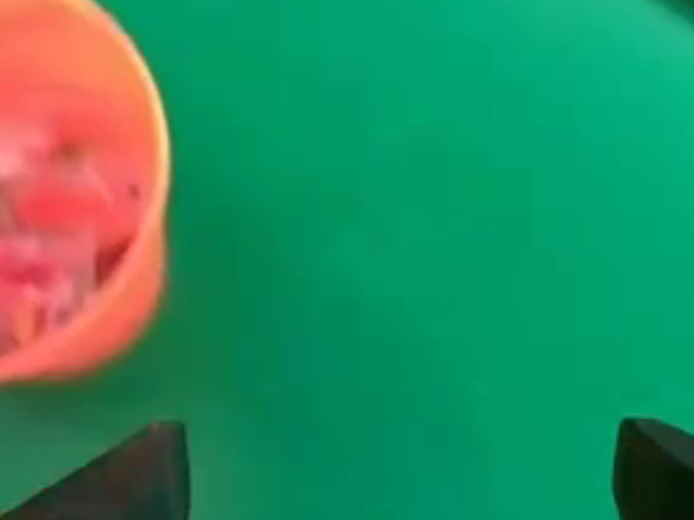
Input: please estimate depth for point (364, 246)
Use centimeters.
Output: 41.1 centimeters
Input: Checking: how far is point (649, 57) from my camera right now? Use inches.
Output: 17.6 inches
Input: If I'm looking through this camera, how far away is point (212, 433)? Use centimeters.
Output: 38.2 centimeters
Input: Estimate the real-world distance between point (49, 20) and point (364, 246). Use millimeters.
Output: 170 millimeters
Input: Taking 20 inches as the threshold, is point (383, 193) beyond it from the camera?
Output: no
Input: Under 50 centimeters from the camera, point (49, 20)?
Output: yes
